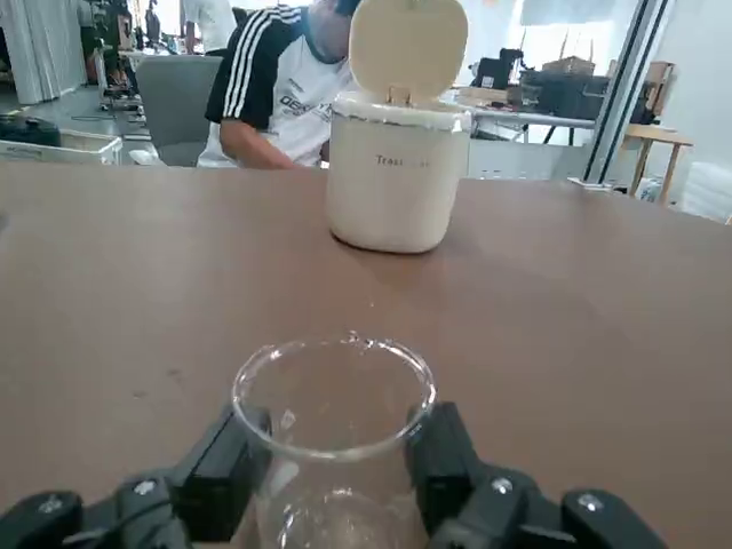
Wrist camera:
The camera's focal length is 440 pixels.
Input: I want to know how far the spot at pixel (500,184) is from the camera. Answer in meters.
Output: Approx. 0.774 meters.
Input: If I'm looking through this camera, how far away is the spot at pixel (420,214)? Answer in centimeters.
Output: Approx. 41.6 centimeters.
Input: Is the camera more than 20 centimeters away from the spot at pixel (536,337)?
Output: Yes.
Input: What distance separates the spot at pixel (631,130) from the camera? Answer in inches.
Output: Approx. 96.2 inches.
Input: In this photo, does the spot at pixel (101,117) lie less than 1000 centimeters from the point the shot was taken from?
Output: Yes.
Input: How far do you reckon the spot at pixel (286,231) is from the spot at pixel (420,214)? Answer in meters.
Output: Approx. 0.142 meters.
